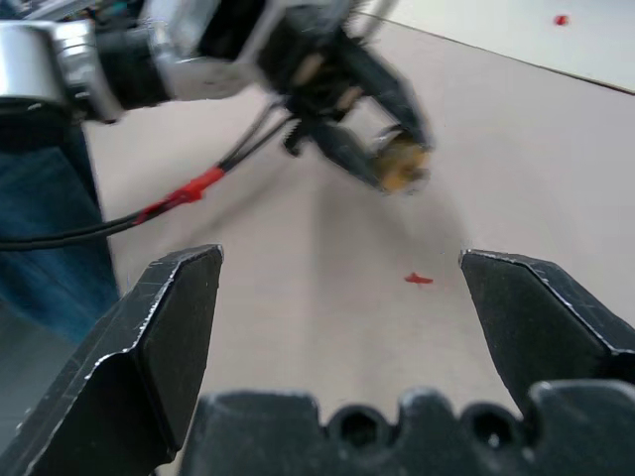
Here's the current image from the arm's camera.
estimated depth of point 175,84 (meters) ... 0.266
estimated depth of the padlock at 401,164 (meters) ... 0.182
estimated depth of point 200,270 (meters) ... 0.086
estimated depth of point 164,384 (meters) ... 0.063
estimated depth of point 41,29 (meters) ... 0.248
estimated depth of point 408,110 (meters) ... 0.185
